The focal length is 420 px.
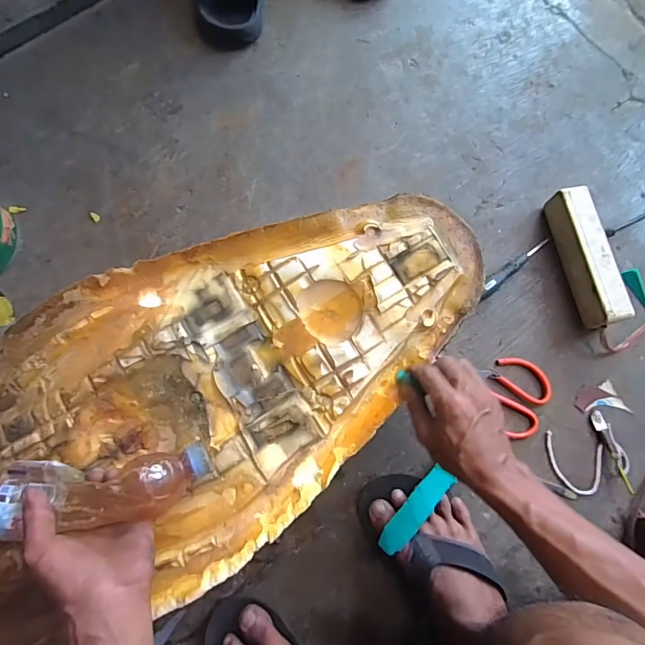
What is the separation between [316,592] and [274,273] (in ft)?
1.34

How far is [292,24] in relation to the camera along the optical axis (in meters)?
0.70

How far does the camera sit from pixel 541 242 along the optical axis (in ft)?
2.08

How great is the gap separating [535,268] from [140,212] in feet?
1.99

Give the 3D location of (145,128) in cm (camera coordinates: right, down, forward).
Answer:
(-28.9, -31.6, 65.8)

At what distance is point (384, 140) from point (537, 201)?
257mm

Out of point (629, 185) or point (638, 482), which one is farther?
point (629, 185)

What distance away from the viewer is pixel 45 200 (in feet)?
2.13

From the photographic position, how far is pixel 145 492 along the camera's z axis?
1.269 feet

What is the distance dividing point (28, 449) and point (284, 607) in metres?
0.36

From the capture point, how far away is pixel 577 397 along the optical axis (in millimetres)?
594

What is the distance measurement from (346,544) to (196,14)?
33.92 inches

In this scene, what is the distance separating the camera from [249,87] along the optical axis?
0.67m

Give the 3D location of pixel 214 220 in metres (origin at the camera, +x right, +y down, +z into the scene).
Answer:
(-0.168, -0.159, 0.637)

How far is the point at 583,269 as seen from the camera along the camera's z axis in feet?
1.91

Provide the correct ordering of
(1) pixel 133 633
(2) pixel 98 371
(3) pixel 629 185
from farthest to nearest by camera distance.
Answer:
(3) pixel 629 185 > (2) pixel 98 371 > (1) pixel 133 633

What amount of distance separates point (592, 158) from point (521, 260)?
218 millimetres

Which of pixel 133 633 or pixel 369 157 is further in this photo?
pixel 369 157

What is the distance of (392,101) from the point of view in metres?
0.68

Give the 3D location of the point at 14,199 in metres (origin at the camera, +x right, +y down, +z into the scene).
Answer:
(-0.487, -0.196, 0.643)

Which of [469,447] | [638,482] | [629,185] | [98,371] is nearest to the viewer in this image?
[469,447]

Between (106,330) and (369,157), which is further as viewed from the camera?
(369,157)

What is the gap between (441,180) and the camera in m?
0.65
